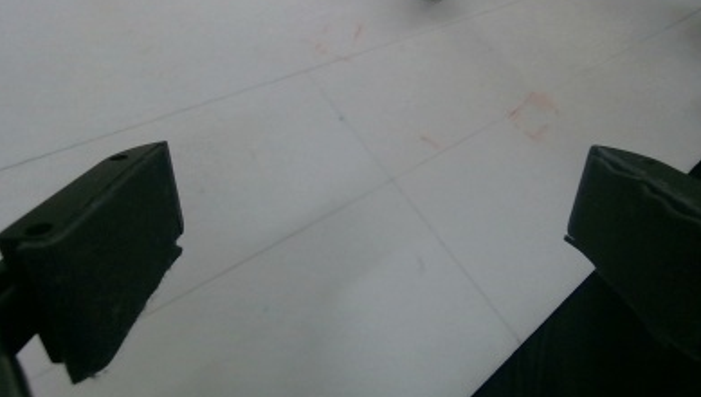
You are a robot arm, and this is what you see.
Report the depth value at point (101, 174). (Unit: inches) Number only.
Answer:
2.8
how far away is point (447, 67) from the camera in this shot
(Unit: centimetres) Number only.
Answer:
28.3
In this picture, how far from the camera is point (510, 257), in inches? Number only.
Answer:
8.6
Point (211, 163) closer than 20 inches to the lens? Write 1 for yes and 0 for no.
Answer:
1
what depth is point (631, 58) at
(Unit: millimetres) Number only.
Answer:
354
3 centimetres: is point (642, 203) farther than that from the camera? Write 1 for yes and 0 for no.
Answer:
1
